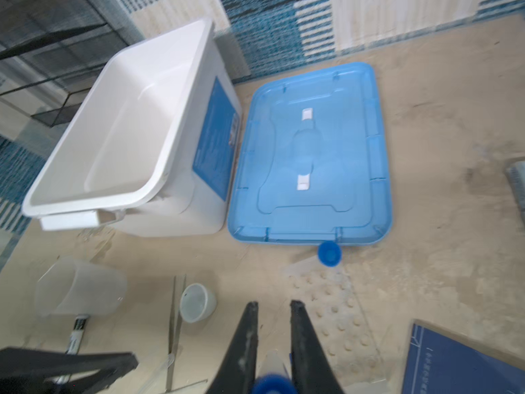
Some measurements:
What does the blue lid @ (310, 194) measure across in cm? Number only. 25.3
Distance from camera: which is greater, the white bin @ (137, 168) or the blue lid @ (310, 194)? white bin
